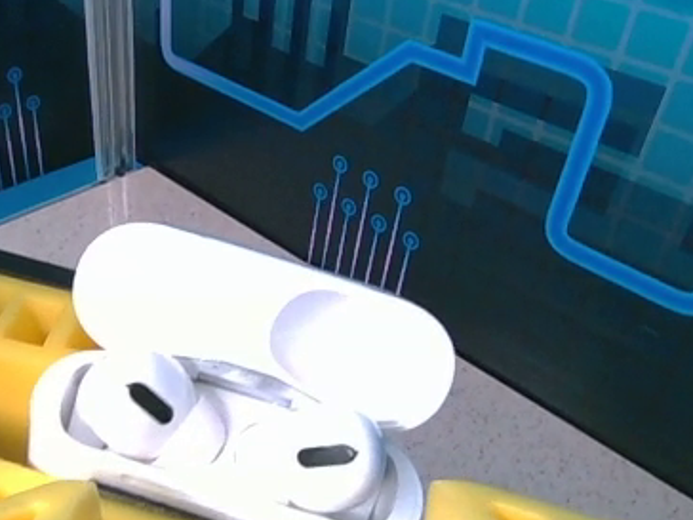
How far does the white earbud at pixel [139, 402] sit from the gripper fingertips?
around 24 mm
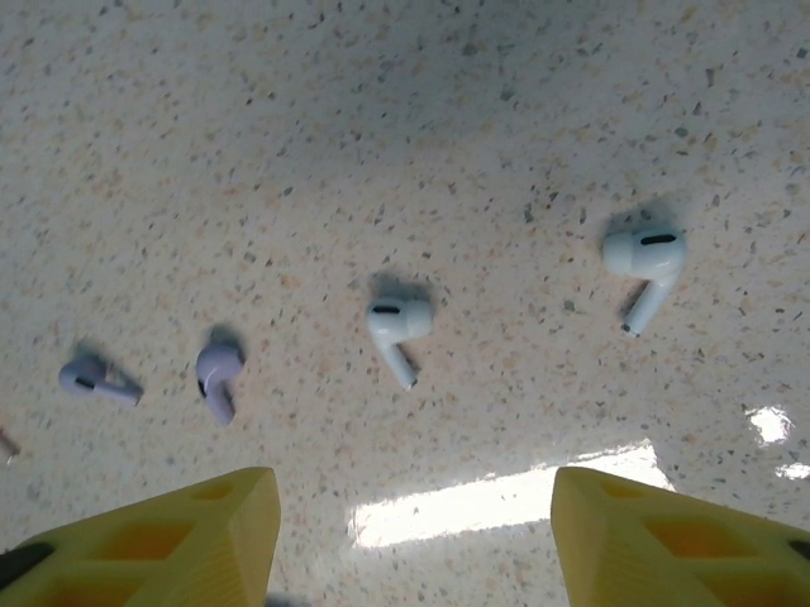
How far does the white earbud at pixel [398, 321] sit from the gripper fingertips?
around 72 mm
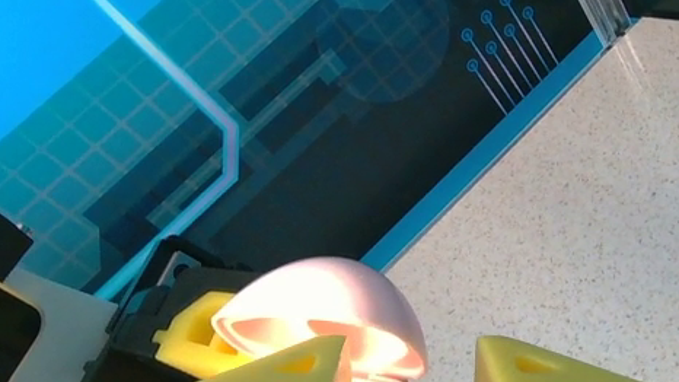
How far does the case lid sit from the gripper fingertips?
around 21 mm
